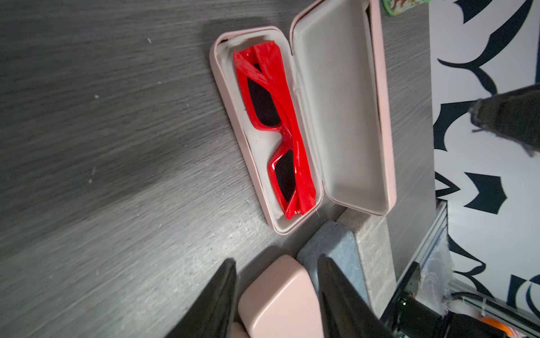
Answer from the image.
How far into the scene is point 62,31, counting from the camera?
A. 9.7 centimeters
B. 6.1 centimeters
A. 9.7 centimeters
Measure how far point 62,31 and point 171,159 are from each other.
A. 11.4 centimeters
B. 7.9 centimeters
B. 7.9 centimeters
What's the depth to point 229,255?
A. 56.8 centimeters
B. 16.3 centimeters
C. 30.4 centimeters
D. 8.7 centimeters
B. 16.3 centimeters
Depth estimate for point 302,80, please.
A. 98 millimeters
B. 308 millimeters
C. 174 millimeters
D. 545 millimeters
C. 174 millimeters
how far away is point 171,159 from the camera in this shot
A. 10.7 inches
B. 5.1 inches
B. 5.1 inches
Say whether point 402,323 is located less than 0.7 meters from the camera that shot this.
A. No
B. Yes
B. Yes
